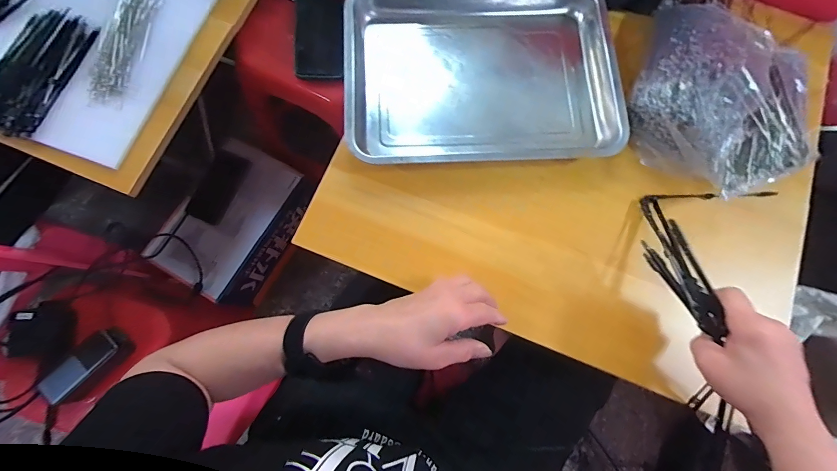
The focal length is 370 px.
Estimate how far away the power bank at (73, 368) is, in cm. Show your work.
Edge pixels: (44, 398), (111, 335)
True size: about 15.4 cm
Apparent size = sqrt((111 - 44)^2 + (398 - 335)^2) = 92 px
Distance from the camera = focal length * true size / apparent size = 370 * 15.4 / 92 = 61.9 cm
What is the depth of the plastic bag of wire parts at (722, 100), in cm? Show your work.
Edge pixels: (724, 7), (724, 198)
True size: about 23.4 cm
Apparent size = 198 - 7 = 191 px
Distance from the camera = focal length * true size / apparent size = 370 * 23.4 / 191 = 45.3 cm
